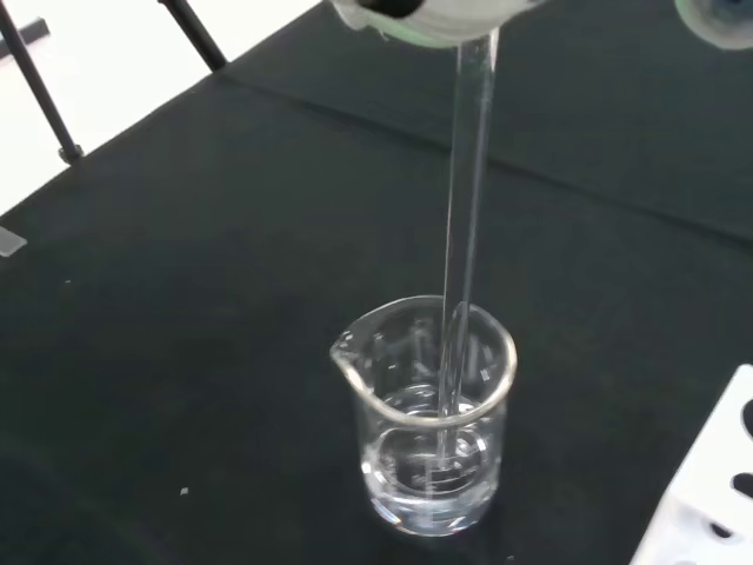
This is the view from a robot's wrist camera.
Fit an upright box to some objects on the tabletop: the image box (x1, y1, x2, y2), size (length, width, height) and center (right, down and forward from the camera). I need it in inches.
- clear glass beaker: [331, 295, 517, 537], [2.6, 2.5, 3.9], [0.9, 2.5, 12.6] in

